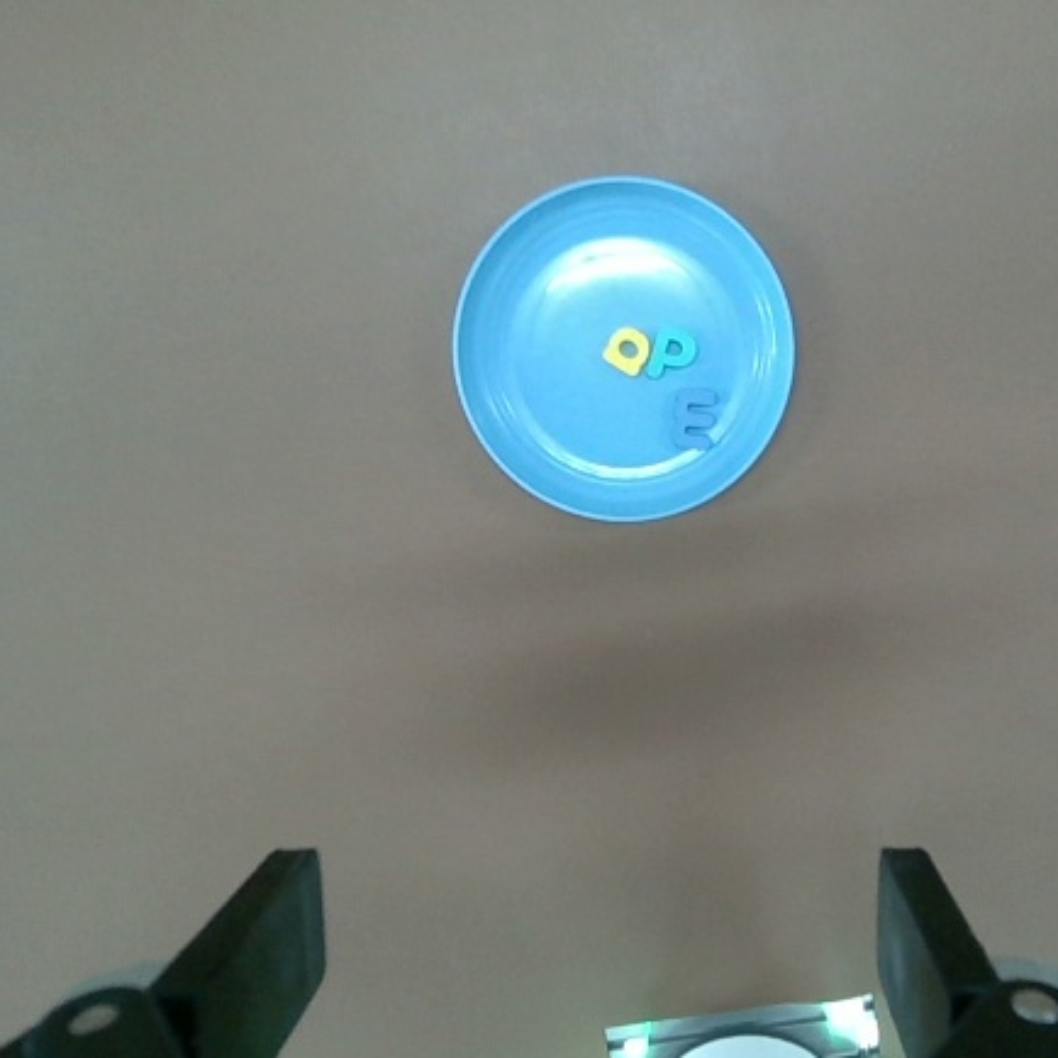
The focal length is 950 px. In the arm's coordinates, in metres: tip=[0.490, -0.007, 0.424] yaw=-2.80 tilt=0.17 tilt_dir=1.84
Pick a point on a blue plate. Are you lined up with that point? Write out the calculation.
Blue plate: at (625, 349)
Spot straight below the gripper: (654, 441)
Gap right in the image ≈ -0.017 m
Gap up in the image ≈ 0.055 m
Image right, in the arm's axes = (cos(yaw), sin(yaw)) = (cos(-2.80), sin(-2.80)) = (-0.942, -0.335)
Image up, in the arm's axes = (-sin(yaw), cos(yaw)) = (0.335, -0.942)
Move = gap right × image right + gap up × image up = -0.017 × (-0.942, -0.335) + 0.055 × (0.335, -0.942) = (0.034, -0.046) m
Target = tip + move = (0.490, -0.007) + (0.034, -0.046) = (0.524, -0.053) m
Distance to move = √(0.034² + (-0.046)²) = 0.057 m
Lined up (within 0.02 m)? 0.057 ≥ 0.02, so no
